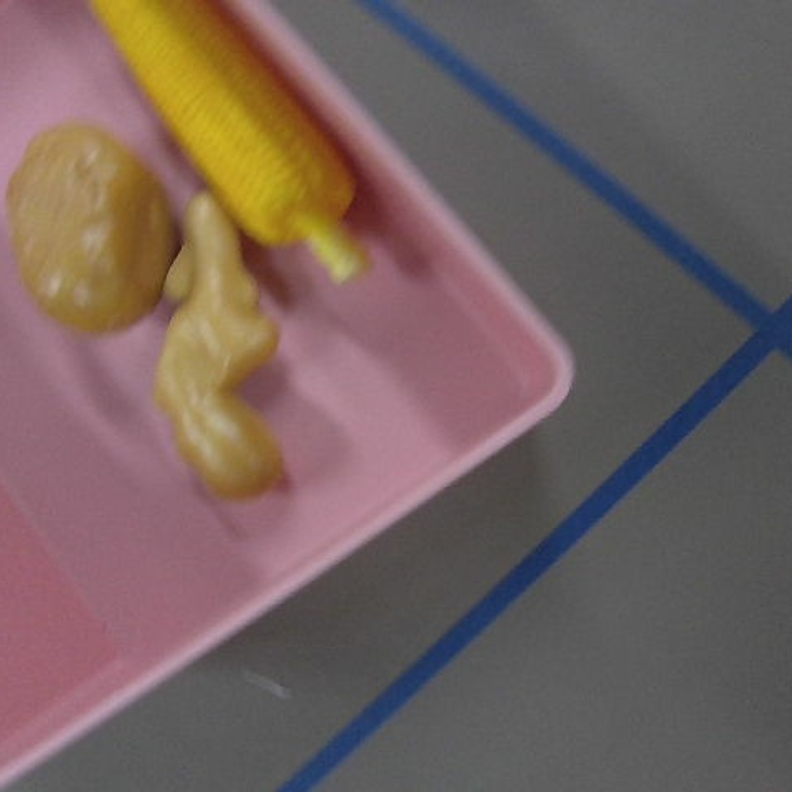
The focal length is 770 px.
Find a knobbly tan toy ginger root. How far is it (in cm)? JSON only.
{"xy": [221, 339], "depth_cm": 30.3}
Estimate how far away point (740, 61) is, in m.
0.311
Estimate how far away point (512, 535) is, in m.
0.315
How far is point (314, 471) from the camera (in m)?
0.323
